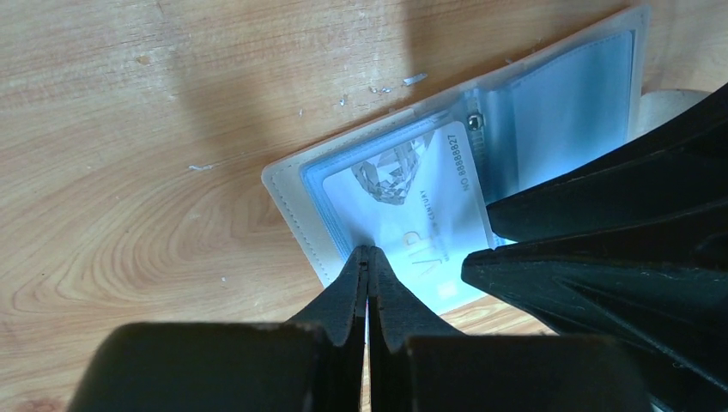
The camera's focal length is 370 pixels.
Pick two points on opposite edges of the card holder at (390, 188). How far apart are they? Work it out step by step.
Physical span ≈ 15.5 cm
Edges: (309, 259), (636, 117)
Apparent span = √((636 - 309)² + (259 - 117)²) = 357 px
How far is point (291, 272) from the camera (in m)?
0.155
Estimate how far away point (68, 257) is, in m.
0.124
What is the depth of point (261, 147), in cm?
12.5
